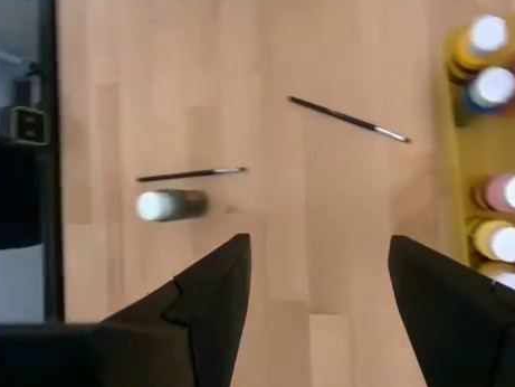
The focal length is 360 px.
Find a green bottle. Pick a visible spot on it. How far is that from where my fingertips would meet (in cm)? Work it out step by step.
Where the fingertips would meet: at (325, 250), depth: about 10.9 cm
Green bottle: at (165, 206), depth: about 34.4 cm
Ahead = object depth - fingertip depth = 34.4 - 10.9 = 23.5 cm
Right of the fingertips: about -12.8 cm
Down from the fingertips: about -0.2 cm
Total distance = sqrt(ahead^2 + right^2 + down^2) = sqrt(23.5^2 + (-12.8)^2 + (-0.2)^2) = 26.8 cm
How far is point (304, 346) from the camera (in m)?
0.408
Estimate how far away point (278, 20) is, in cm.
42.0
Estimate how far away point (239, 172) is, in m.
0.427
